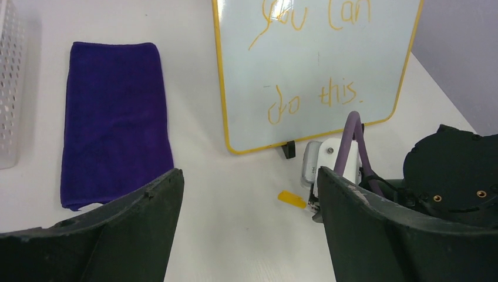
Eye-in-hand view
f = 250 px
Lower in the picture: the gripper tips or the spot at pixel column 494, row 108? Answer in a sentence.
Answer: The gripper tips are lower in the picture.
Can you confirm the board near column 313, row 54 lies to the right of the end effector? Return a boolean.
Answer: true
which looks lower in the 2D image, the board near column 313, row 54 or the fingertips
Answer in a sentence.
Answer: The fingertips are lower in the 2D image.
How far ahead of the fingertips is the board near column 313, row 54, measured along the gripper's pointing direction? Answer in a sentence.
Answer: Projected onto the approach axis, the distance from the fingertips to the board near column 313, row 54 comes to 26.3cm.
